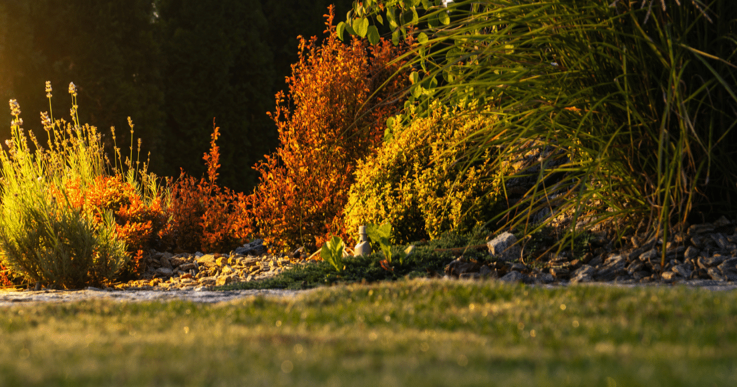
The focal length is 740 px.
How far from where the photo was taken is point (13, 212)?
506 cm

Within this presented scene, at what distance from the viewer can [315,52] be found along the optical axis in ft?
25.1

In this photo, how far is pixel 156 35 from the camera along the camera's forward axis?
12.7 metres

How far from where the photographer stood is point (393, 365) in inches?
74.6

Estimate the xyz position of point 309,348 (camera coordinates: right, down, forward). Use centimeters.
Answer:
(-17, 44, 209)

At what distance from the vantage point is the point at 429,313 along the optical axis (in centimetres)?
275

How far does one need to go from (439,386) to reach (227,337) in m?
0.82

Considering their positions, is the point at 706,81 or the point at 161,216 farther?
the point at 161,216

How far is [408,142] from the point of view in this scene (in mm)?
5852

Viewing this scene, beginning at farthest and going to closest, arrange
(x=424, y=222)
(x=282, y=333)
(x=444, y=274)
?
1. (x=424, y=222)
2. (x=444, y=274)
3. (x=282, y=333)

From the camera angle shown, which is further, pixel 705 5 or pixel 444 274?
pixel 444 274

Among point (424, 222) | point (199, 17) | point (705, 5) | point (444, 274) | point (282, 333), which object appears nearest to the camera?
point (282, 333)

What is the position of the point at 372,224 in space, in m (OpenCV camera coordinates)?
(0.03, 0.23, 5.46)

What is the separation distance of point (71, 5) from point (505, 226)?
29.2 ft

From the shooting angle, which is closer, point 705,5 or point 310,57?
point 705,5

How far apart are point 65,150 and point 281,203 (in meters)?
2.06

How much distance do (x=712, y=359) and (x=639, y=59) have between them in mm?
2114

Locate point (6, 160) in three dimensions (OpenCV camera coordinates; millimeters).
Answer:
(-2745, -247, 5412)

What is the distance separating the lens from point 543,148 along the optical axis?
506 cm

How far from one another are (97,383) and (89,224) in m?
3.64

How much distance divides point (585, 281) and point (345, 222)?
2499 mm

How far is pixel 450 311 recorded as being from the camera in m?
2.78

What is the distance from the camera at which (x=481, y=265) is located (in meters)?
4.40
